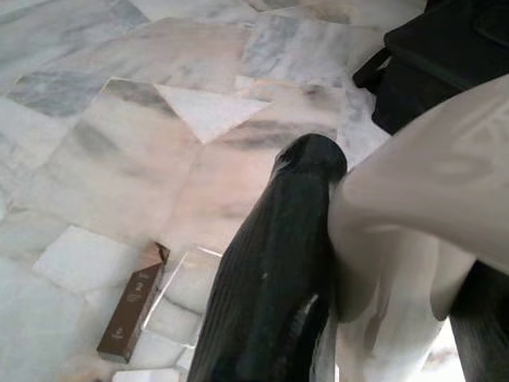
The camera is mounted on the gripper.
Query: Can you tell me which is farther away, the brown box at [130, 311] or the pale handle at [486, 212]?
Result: The brown box.
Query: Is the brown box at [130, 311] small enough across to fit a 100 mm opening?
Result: Yes.
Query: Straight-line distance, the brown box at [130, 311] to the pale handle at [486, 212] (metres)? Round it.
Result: 0.78 m.
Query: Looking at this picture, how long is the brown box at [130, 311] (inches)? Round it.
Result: 8 in.
